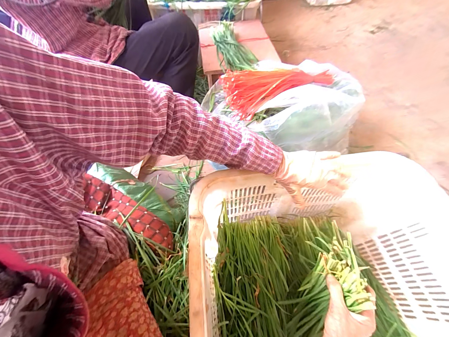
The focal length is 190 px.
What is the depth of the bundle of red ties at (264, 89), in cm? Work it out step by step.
Endpoints: (234, 111), (327, 71)
Actual size ≈ 32.4 cm
Size in pixels = sqrt((327 - 234)^2 + (111 - 71)^2) = 101 px
Distance = focal length * actual size / size in pixels = 190 * 32.4 / 101 = 61.0 cm
